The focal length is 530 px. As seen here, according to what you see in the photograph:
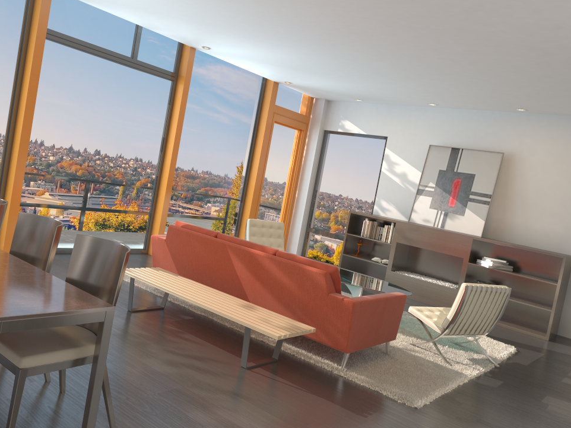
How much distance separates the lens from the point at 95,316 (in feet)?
8.33

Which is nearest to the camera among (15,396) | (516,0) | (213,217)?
(15,396)

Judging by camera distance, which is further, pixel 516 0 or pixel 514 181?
pixel 514 181

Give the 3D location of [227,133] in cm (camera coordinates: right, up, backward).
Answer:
(-98, 136, -885)

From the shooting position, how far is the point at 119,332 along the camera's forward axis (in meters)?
4.34

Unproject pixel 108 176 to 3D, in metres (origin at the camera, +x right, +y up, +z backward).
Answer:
(-2.44, 0.51, -7.25)

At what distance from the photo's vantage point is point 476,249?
7953 millimetres

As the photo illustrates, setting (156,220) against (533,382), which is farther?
(156,220)

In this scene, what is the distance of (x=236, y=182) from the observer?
9.25 metres

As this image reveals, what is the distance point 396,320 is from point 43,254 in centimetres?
307

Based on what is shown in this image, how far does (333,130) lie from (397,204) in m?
2.00

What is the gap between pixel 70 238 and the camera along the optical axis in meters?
6.97

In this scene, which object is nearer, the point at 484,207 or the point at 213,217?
the point at 484,207

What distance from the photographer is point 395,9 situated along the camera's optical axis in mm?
4654

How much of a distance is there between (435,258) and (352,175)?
8.29 ft

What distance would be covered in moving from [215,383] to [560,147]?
643cm

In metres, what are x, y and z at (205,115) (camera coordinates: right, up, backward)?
(-1.29, 1.58, -8.40)

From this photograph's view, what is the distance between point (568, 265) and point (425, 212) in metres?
2.21

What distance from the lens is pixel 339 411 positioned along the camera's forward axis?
360 cm

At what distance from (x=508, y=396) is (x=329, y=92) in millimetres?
6198

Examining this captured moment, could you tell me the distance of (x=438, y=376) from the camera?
4627mm

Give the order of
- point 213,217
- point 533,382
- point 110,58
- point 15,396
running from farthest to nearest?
point 213,217, point 110,58, point 533,382, point 15,396

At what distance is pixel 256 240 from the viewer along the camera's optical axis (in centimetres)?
768
